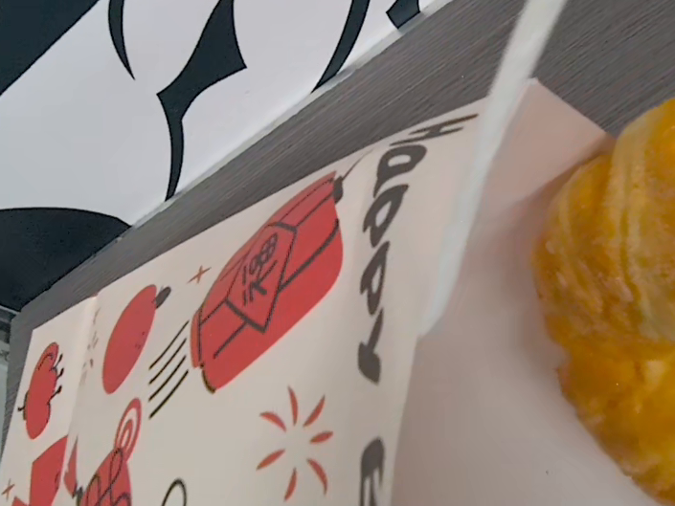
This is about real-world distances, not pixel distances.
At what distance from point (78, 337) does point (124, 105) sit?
10.76 inches

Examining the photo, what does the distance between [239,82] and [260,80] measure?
15mm

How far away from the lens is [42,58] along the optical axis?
1.353ft

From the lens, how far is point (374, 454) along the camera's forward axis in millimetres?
98

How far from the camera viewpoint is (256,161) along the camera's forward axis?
1.482ft

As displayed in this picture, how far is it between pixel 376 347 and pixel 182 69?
0.376 metres

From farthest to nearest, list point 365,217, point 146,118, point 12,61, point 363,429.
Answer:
point 146,118, point 12,61, point 365,217, point 363,429

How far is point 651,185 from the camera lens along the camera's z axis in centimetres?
12.9

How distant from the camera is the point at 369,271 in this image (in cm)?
11.6

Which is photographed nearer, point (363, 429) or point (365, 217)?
point (363, 429)

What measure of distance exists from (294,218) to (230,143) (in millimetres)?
372

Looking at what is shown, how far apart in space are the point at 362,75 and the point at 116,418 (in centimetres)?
29.9

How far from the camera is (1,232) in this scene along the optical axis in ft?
1.688

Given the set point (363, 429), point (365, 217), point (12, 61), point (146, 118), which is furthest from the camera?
point (146, 118)

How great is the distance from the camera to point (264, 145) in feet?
1.484

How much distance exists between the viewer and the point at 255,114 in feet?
1.580

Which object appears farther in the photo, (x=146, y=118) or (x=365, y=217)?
(x=146, y=118)

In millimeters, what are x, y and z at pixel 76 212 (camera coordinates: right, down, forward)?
(-205, -33, 517)

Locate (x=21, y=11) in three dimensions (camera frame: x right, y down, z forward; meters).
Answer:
(-0.189, -0.138, 0.385)

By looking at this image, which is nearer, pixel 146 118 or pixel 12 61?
pixel 12 61

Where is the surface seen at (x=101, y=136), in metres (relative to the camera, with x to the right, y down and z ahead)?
(-0.169, -0.081, 0.466)

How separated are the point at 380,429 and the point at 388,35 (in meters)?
0.395

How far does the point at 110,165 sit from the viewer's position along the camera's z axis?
488 millimetres
